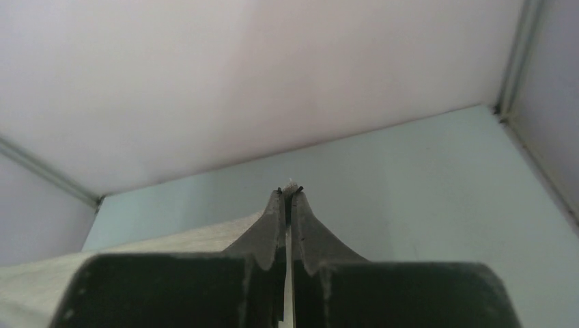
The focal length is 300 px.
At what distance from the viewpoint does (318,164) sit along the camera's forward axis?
73.9 centimetres

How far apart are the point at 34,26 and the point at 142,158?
1.197 feet

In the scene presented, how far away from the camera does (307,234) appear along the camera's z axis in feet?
0.297

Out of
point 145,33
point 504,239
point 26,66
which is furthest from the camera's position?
point 26,66

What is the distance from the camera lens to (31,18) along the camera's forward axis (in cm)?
52.0

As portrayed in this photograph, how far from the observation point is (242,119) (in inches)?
27.84

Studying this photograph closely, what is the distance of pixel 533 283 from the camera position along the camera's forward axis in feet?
1.472

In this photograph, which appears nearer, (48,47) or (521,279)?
(521,279)

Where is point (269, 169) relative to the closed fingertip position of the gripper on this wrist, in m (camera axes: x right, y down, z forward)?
(-0.059, -0.002, 0.634)

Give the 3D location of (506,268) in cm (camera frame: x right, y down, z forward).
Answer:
(34.9, 17.0, 47.2)

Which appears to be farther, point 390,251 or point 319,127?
point 319,127

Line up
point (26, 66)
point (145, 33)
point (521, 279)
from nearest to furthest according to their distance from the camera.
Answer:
point (521, 279) → point (145, 33) → point (26, 66)

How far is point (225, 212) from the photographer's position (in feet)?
2.439

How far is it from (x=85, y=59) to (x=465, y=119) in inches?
32.57

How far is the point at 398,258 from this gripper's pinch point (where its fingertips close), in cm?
46.3

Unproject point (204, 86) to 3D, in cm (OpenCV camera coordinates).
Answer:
(-19.0, -16.8, 63.7)

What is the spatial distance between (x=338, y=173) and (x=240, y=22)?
0.386 m

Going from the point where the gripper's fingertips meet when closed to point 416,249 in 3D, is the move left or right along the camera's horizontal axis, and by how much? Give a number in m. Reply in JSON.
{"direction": "right", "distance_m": 0.230}

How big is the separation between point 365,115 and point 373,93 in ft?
0.208

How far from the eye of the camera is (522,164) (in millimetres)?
568

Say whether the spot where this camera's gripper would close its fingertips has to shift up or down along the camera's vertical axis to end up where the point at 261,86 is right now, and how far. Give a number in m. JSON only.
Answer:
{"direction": "up", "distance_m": 0.185}

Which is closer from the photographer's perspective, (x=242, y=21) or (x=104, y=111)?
(x=242, y=21)

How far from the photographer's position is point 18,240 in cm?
74.0

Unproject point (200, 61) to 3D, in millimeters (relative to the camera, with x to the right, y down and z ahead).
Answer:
(-185, -206, 592)

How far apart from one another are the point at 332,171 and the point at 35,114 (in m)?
0.717

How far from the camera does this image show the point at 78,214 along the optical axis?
90.1 cm

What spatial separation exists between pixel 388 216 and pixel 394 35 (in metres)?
0.352
